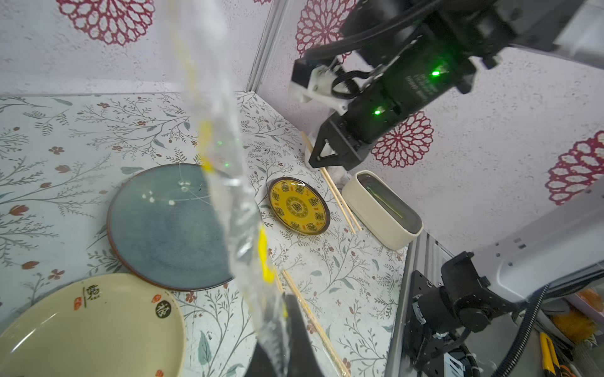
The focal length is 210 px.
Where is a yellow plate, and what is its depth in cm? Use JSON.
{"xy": [299, 204], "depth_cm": 47.4}
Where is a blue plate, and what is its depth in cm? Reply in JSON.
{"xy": [164, 229], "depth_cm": 29.3}
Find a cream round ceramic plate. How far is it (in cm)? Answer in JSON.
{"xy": [105, 327], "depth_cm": 21.0}
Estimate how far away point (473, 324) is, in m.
0.320
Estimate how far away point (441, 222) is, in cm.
63.6
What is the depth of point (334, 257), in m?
0.415
